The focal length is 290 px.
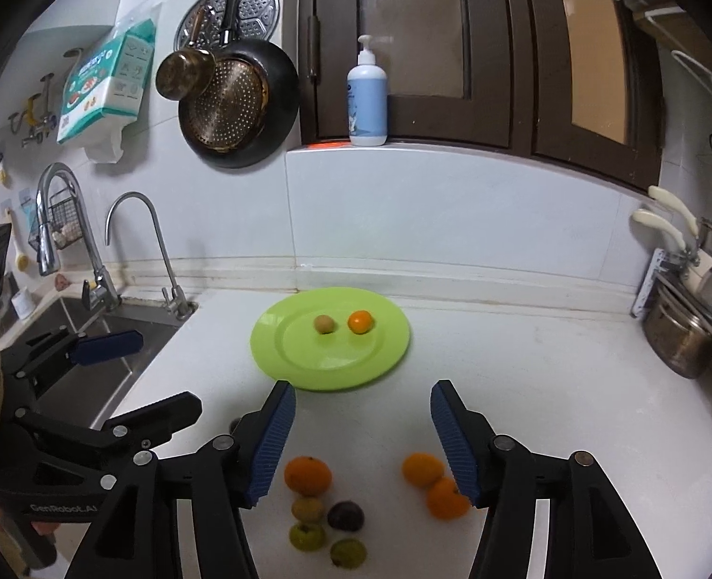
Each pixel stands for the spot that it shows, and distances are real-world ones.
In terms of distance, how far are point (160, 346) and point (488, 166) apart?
1.955 ft

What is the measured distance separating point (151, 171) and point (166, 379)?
1.354 feet

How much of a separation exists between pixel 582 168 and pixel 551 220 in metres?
0.150

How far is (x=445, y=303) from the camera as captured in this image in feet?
1.576

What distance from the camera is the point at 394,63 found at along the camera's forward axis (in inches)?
15.20

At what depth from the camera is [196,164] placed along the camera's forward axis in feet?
1.438

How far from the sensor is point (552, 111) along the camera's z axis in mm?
352

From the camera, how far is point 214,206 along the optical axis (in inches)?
18.80

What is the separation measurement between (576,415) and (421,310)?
289mm

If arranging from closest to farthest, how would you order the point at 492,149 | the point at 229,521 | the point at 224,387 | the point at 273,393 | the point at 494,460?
the point at 229,521 < the point at 494,460 < the point at 273,393 < the point at 224,387 < the point at 492,149

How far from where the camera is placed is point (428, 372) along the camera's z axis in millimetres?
346

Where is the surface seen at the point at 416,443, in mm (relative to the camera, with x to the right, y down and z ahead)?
(61, 155, 260)

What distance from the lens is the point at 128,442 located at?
7.9 centimetres

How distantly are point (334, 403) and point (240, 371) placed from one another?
0.453ft

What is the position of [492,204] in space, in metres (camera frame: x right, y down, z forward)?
(0.211, -0.136, 0.406)

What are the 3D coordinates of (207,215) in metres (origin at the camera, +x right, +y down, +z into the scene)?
(-0.281, -0.143, 0.489)

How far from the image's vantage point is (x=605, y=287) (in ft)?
1.382

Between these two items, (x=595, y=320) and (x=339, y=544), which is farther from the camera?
(x=595, y=320)

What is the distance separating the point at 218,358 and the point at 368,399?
0.221 metres

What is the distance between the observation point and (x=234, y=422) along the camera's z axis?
0.927 ft

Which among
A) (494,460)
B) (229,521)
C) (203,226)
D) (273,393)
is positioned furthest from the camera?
(203,226)

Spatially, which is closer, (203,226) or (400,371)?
(400,371)

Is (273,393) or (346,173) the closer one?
(273,393)
